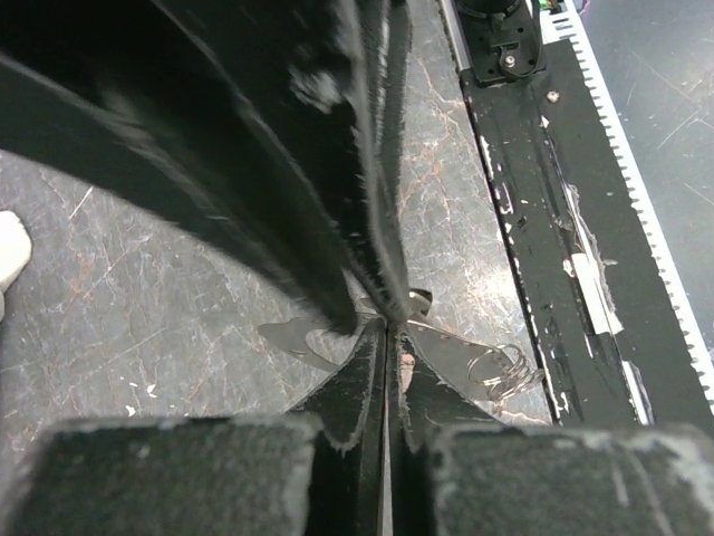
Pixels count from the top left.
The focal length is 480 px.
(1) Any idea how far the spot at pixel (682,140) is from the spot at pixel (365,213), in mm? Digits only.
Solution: 445
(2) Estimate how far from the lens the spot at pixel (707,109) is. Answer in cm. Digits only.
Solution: 41.3
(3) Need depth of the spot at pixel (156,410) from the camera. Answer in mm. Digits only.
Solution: 430
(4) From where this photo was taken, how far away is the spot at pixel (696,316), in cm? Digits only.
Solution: 36.6
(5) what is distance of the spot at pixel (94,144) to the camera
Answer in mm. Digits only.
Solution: 68
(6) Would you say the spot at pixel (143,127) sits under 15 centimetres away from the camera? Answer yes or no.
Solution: Yes
